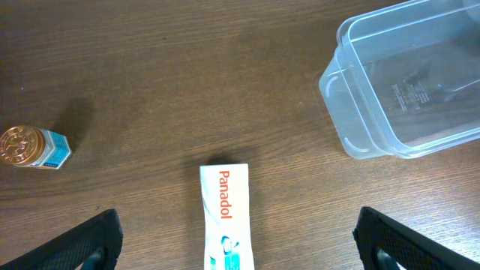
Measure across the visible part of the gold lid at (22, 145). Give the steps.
Real size ≈ 3.8 cm
Endpoints: (22, 126), (22, 165)
Size in pixels = 165 − 126 = 39 px
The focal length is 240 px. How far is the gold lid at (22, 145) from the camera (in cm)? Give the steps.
Distance = focal length × real size ÷ size in pixels = 240 × 3.8 ÷ 39 = 23.4 cm
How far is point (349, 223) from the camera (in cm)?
26.8
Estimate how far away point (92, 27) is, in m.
0.322
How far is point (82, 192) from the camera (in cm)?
27.1
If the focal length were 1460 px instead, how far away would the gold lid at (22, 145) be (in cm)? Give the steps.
Distance = focal length × real size ÷ size in pixels = 1460 × 3.8 ÷ 39 = 142.3 cm
